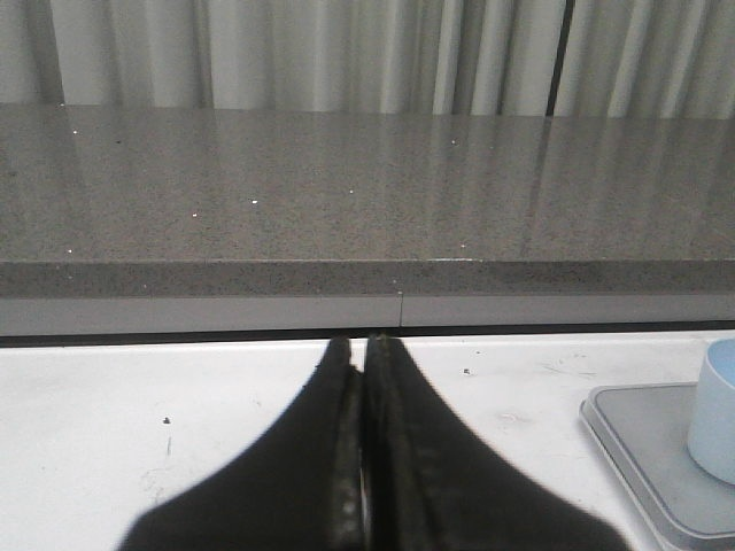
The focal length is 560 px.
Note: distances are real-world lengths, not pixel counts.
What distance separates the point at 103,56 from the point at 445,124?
0.64 m

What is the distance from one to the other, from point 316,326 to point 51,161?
18.43 inches

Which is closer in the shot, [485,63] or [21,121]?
[21,121]

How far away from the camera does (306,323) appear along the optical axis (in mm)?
588

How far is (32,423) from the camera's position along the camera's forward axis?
47.2 cm

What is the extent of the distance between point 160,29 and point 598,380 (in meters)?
0.93

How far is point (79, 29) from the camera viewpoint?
1.01m

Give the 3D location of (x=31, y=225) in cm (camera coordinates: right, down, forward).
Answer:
(-35.2, -2.6, 59.3)

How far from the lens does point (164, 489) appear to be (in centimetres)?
41.8

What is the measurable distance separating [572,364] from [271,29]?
0.84 m

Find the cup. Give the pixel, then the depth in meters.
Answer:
(714, 413), 0.380 meters

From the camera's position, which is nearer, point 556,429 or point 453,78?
point 556,429

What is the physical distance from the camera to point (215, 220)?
624 mm

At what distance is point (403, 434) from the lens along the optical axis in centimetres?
8.1

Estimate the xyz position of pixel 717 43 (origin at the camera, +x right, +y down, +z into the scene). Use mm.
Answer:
(702, -417, 1141)

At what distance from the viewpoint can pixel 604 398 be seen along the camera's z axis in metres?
0.47

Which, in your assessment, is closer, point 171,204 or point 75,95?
point 171,204

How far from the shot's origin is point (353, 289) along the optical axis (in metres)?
0.57
